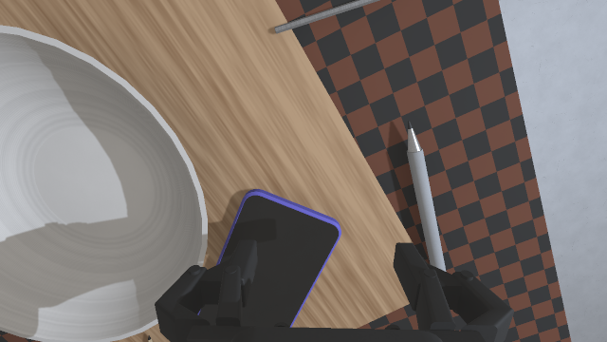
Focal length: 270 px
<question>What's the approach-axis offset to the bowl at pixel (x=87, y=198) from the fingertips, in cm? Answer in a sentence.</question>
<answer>Moving straight along its axis, the tool tip reaches the level of the bowl at pixel (x=87, y=198) after 5.2 cm.</answer>
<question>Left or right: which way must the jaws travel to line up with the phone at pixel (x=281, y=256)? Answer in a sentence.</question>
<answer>Aligning the TCP with the phone at pixel (x=281, y=256) requires a shift to the left.</answer>
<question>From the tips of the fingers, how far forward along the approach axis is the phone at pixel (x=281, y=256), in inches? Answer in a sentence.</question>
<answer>In the pointing direction, the distance still to close between the jaws and the phone at pixel (x=281, y=256) is 1.9 in.</answer>
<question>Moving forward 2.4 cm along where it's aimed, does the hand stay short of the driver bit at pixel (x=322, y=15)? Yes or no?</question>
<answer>Yes</answer>
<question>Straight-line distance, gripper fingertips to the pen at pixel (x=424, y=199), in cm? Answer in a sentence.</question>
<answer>Right now, the pen at pixel (x=424, y=199) is 8.6 cm from the gripper tips.</answer>
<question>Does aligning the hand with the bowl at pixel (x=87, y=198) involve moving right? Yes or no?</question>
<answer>No</answer>
